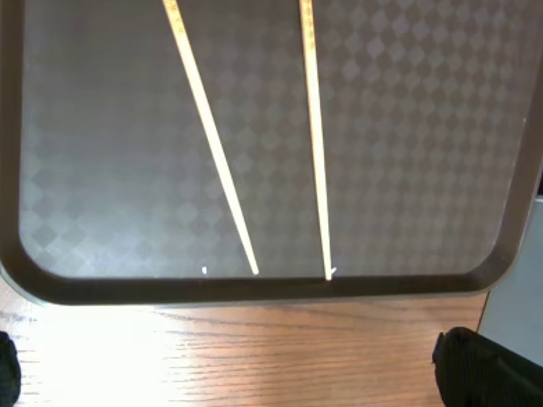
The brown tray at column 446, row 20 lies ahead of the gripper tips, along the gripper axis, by 11 in.
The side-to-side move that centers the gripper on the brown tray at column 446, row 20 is 6 in right.
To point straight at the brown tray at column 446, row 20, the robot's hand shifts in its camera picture up.
